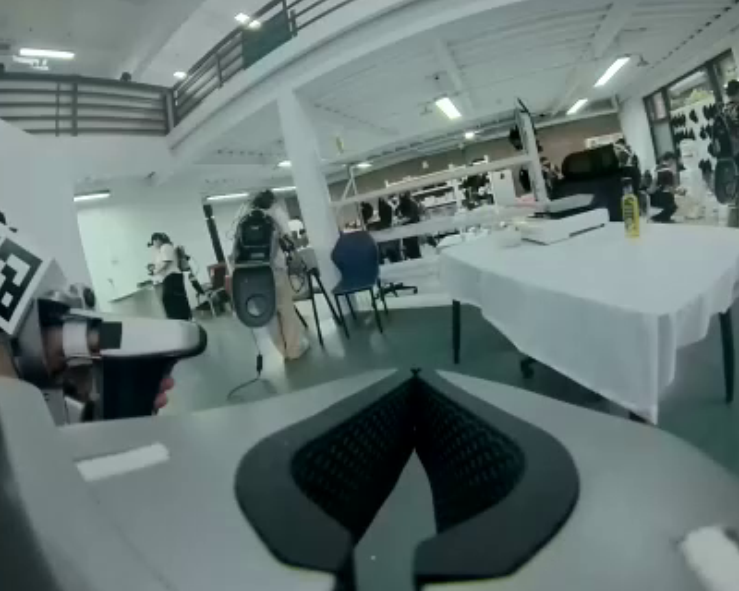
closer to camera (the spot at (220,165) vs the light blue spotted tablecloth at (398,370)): Not in view.
